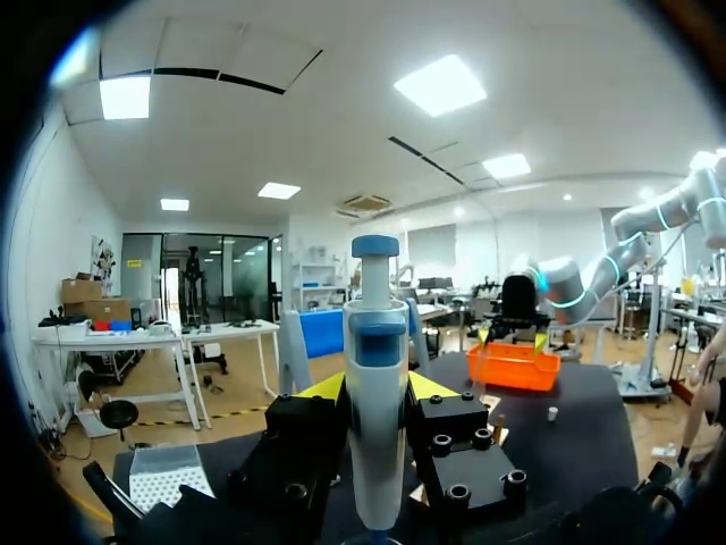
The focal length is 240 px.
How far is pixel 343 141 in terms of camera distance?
237.6cm

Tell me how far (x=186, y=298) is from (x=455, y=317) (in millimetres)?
4783

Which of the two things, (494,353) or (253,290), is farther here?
(253,290)

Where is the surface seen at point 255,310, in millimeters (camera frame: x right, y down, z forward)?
(-3018, 684, 5604)

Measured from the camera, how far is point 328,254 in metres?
5.444

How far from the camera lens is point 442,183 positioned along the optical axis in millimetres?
3599

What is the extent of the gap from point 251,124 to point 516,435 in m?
2.825

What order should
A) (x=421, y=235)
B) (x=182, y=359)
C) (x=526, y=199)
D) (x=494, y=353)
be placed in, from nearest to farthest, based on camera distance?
1. (x=494, y=353)
2. (x=182, y=359)
3. (x=526, y=199)
4. (x=421, y=235)

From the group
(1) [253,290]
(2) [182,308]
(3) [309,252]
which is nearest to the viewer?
(2) [182,308]

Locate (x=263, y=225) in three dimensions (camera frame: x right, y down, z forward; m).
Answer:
(-2.922, -1.543, 5.779)

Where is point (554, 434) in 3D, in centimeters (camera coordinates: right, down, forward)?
(36.2, 30.3, 31.0)

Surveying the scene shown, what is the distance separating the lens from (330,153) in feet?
8.690

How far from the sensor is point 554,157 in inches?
86.35

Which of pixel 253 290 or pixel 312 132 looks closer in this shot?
pixel 312 132

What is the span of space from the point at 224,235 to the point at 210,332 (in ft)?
15.215

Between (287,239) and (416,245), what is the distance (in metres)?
3.498

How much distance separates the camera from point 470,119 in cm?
187.5

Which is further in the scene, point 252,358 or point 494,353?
point 252,358

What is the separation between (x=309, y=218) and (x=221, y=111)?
3790 mm

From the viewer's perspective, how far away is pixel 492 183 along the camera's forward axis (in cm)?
342.2

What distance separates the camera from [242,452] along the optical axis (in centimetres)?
31.6

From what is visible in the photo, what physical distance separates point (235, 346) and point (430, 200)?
15.005 ft

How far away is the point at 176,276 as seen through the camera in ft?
13.590
